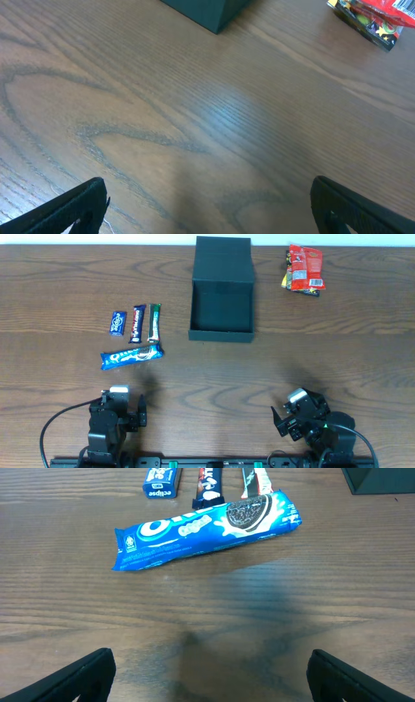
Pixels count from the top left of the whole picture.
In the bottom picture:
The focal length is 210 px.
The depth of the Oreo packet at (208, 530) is 19cm.
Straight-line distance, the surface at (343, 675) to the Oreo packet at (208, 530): 15cm.
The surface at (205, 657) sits 18cm from the camera.
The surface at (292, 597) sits 19cm from the camera.
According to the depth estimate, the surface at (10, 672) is 18cm from the camera.
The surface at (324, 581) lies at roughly 20cm from the camera.
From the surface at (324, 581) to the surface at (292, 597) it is 4cm.
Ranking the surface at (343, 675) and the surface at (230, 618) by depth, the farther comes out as the surface at (230, 618).
